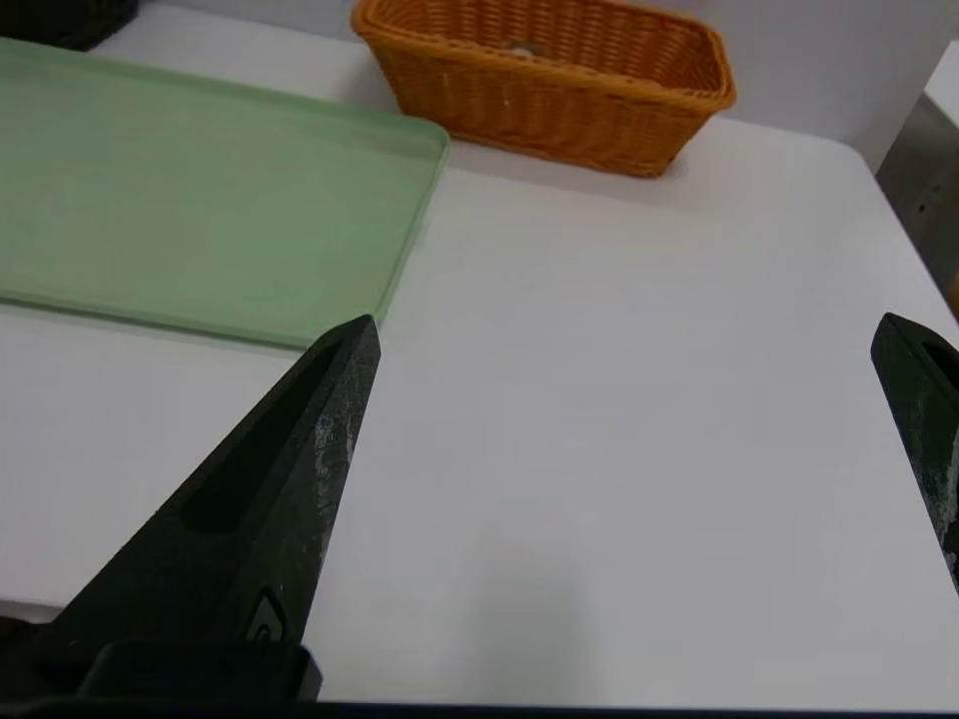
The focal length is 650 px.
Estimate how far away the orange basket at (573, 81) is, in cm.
46.6
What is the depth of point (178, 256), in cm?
37.8
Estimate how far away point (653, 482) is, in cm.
32.9
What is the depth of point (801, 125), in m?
0.680
